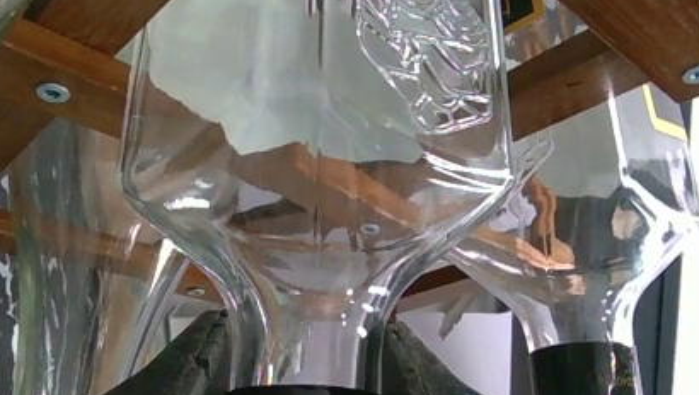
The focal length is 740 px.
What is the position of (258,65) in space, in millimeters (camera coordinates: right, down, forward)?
(-16, -23, 128)

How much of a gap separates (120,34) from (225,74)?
0.141 feet

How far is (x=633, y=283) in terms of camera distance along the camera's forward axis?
0.702ft

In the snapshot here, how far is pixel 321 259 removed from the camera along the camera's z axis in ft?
0.406

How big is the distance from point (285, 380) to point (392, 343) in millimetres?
20

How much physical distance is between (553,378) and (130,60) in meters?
0.138

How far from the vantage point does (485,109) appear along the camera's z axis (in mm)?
140

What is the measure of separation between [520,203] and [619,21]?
0.071m

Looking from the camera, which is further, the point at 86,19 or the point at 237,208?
the point at 86,19

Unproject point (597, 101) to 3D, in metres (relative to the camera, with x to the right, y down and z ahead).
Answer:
(0.062, -0.024, 0.191)

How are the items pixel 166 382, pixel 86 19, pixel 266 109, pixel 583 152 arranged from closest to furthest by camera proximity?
1. pixel 166 382
2. pixel 266 109
3. pixel 86 19
4. pixel 583 152

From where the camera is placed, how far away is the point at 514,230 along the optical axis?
8.30 inches

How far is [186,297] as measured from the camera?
246 millimetres

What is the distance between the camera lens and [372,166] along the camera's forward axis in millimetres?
125

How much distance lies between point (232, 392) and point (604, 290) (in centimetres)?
12.7

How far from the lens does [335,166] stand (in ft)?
0.403

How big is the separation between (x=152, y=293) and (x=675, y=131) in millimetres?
166

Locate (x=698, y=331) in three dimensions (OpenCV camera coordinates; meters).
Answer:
(0.335, 0.129, 0.716)

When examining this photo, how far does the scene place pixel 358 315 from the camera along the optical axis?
12.6cm

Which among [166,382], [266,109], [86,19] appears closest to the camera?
[166,382]

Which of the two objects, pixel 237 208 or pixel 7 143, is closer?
pixel 237 208

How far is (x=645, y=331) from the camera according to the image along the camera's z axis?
1.134 feet
